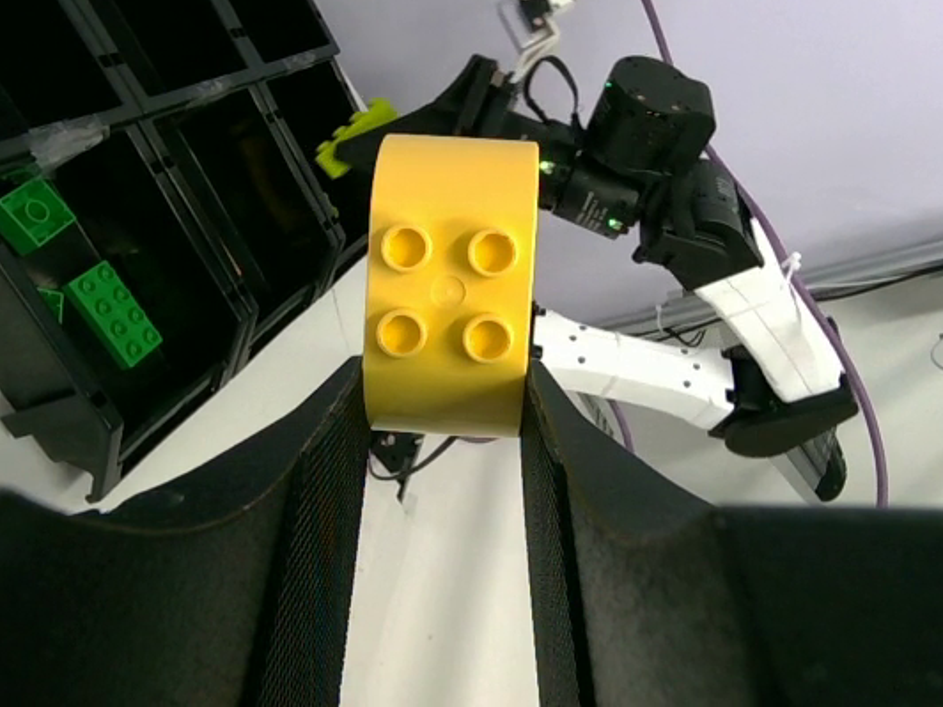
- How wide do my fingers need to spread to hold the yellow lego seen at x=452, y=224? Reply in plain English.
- 3.1 centimetres, roughly.
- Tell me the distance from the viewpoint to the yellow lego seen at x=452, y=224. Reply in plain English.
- It's about 13.0 centimetres away.
